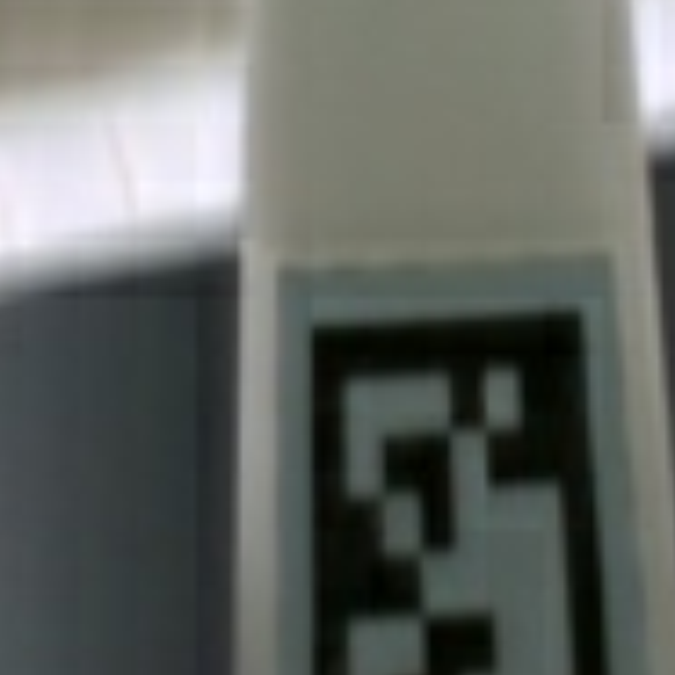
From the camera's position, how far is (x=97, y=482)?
26.0 cm

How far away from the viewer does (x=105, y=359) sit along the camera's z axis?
237 millimetres

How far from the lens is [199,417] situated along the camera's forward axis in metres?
0.247

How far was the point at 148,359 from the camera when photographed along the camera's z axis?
9.34 inches

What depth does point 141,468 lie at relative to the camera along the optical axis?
257mm

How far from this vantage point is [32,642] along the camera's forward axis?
29.6 centimetres

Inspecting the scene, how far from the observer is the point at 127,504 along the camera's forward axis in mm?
264

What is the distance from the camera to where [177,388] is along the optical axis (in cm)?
24.1

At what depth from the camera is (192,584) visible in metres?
0.281
